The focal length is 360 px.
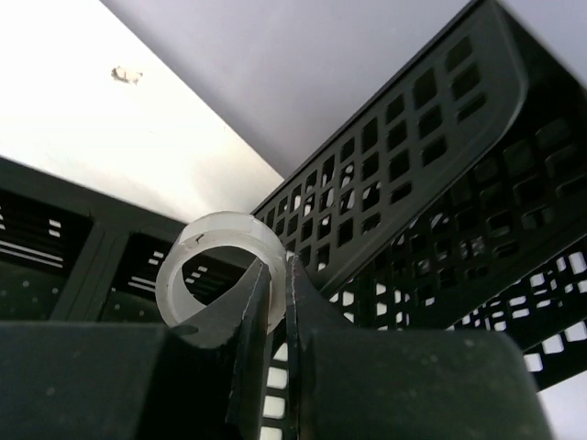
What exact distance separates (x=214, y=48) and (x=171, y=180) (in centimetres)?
14.9

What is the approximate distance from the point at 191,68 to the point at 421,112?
0.314 meters

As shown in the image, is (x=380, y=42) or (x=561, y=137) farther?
(x=380, y=42)

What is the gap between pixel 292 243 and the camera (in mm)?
253

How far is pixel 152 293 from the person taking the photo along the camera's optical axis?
0.848ft

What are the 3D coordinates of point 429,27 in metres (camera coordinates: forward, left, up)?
(0.277, -0.106, 0.154)

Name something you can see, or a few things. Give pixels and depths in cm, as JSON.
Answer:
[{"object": "whitish tape roll", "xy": [225, 227], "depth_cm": 12.6}]

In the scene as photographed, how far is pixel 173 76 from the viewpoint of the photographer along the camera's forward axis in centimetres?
40.3

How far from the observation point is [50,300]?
0.771ft

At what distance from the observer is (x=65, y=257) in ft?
0.708

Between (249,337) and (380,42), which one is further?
(380,42)

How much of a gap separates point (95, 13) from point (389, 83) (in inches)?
13.77

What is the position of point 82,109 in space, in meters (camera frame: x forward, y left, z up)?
(0.328, 0.195, 0.107)

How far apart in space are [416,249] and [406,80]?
0.126 m

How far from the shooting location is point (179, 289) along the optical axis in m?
0.136

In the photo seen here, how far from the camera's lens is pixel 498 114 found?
0.133m

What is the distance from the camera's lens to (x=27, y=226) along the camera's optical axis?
18.6cm
